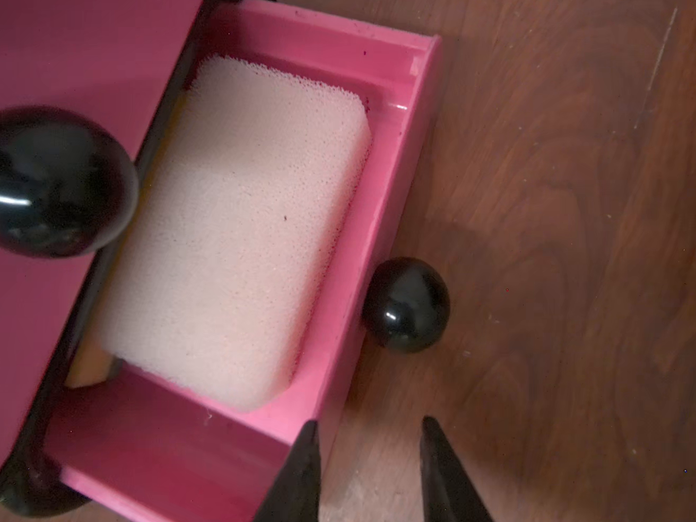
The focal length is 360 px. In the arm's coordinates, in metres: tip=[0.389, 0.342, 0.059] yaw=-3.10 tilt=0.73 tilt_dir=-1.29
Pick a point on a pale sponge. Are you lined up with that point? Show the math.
Pale sponge: pixel (204, 308)
Spot straight below the gripper: (398, 406)
Gap right in the picture ~ -0.062 m
Gap up in the picture ~ 0.034 m
Picture right, in the arm's axes = (cos(yaw), sin(yaw)) = (cos(-3.10), sin(-3.10)) = (-0.999, -0.042)
Picture up, in the arm's axes = (-sin(yaw), cos(yaw)) = (0.042, -0.999)
Move = gap right * picture right + gap up * picture up = -0.062 * (-0.999, -0.042) + 0.034 * (0.042, -0.999) = (0.063, -0.031) m
Goal = tip + move = (0.389, 0.342) + (0.063, -0.031) = (0.452, 0.311) m
Distance to move = sqrt(0.063**2 + (-0.031)**2) = 0.070 m
Lined up (within 0.02 m)? 0.070 >= 0.02, so no
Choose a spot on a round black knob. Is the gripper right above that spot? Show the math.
Round black knob: pixel (45, 182)
Spot straight below the gripper: (398, 406)
Gap right in the picture ~ -0.057 m
Gap up in the picture ~ 0.053 m
Picture right, in the arm's axes = (cos(yaw), sin(yaw)) = (cos(-3.10), sin(-3.10)) = (-0.999, -0.042)
Picture up, in the arm's axes = (-sin(yaw), cos(yaw)) = (0.042, -0.999)
Move = gap right * picture right + gap up * picture up = -0.057 * (-0.999, -0.042) + 0.053 * (0.042, -0.999) = (0.059, -0.051) m
Goal = tip + move = (0.389, 0.342) + (0.059, -0.051) = (0.448, 0.291) m
Distance to move = sqrt(0.059**2 + (-0.051)**2) = 0.078 m
Lined up (within 0.02 m)? 0.078 >= 0.02, so no
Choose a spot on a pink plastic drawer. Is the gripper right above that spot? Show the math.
Pink plastic drawer: pixel (133, 461)
Spot straight below the gripper: (398, 406)
Gap right in the picture ~ -0.085 m
Gap up in the picture ~ -0.013 m
Picture right, in the arm's axes = (cos(yaw), sin(yaw)) = (cos(-3.10), sin(-3.10)) = (-0.999, -0.042)
Picture up, in the arm's axes = (-sin(yaw), cos(yaw)) = (0.042, -0.999)
Move = gap right * picture right + gap up * picture up = -0.085 * (-0.999, -0.042) + (-0.013) * (0.042, -0.999) = (0.084, 0.017) m
Goal = tip + move = (0.389, 0.342) + (0.084, 0.017) = (0.473, 0.359) m
Distance to move = sqrt(0.084**2 + 0.017**2) = 0.086 m
Lined up (within 0.02 m)? 0.086 >= 0.02, so no
